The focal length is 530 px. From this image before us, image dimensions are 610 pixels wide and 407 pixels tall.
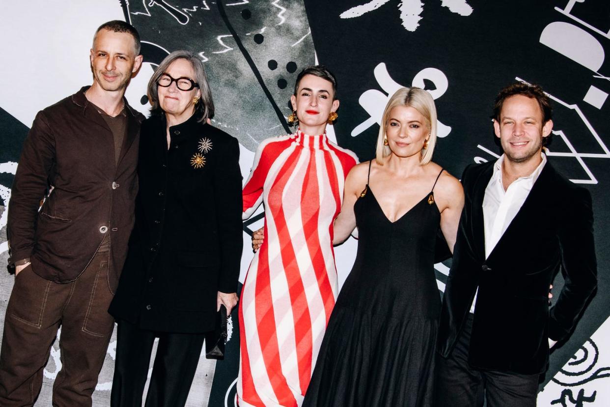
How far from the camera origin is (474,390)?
2551 mm

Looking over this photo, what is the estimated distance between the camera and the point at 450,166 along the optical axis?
3.29 m

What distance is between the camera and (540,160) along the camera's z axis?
2.54 m

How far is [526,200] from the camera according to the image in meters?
2.42

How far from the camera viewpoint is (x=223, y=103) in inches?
134

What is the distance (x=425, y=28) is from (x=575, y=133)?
112 cm

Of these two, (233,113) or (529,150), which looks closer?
(529,150)

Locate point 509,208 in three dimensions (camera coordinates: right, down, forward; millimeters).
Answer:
(970, 22, 2502)

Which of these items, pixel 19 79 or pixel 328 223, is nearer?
pixel 328 223

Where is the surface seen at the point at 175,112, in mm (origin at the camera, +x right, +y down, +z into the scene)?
(-658, -463, 2682)

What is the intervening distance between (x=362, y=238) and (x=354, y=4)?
1589 millimetres

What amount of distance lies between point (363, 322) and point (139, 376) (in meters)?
1.13

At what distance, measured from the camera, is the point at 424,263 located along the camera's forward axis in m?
2.63

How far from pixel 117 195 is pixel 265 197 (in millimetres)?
779

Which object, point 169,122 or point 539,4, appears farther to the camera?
point 539,4

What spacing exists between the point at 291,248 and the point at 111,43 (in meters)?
1.43

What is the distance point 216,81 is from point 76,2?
3.40 ft

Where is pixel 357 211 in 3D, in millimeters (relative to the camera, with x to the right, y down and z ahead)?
(276, 40, 2764)

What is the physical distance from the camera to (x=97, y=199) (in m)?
2.65

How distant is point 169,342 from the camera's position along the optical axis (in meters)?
2.55

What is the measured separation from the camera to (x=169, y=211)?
2.56 metres
